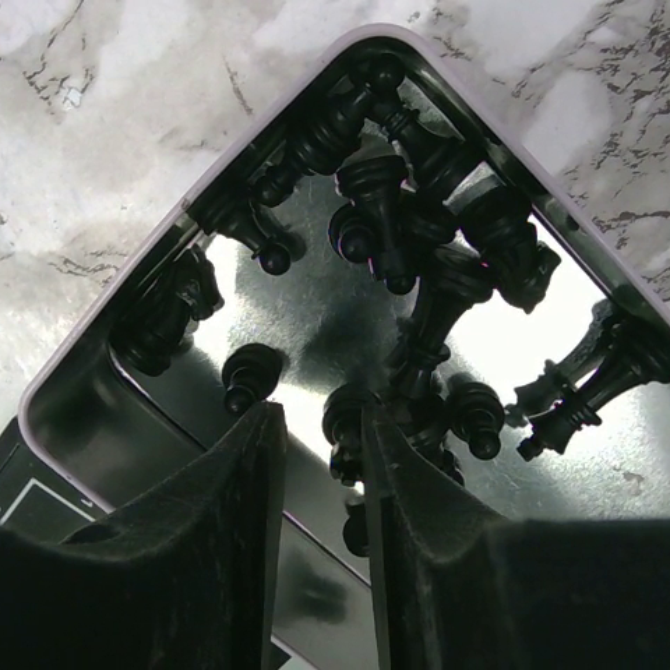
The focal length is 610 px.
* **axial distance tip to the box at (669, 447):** 0.7 cm
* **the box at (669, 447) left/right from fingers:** 10.1 cm to the right
